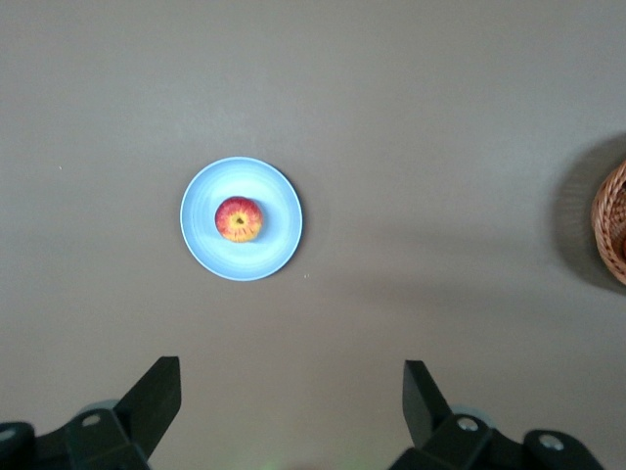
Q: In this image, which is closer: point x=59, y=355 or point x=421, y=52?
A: Point x=421, y=52.
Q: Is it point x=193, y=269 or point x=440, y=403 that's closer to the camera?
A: Point x=440, y=403.
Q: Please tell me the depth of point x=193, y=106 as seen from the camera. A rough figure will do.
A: Approx. 610 mm.
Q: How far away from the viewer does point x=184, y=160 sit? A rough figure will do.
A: Approx. 626 mm.
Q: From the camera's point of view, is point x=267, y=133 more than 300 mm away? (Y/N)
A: Y.
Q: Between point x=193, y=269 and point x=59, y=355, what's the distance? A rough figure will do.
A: Approx. 317 mm.
